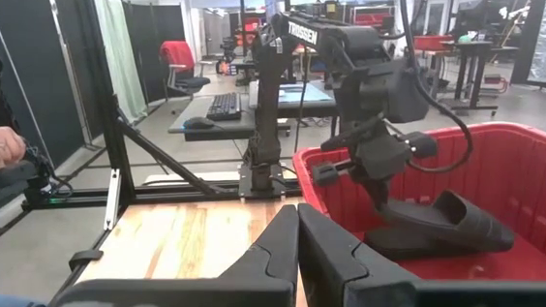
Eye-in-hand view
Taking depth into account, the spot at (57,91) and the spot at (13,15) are 0.77 m apart.
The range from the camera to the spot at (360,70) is 0.42 m.
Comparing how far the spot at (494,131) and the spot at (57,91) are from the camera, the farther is the spot at (57,91).
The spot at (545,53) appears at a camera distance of 4.44 m.
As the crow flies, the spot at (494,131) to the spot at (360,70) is 0.37 m.
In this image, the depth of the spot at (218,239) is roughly 0.68 m.
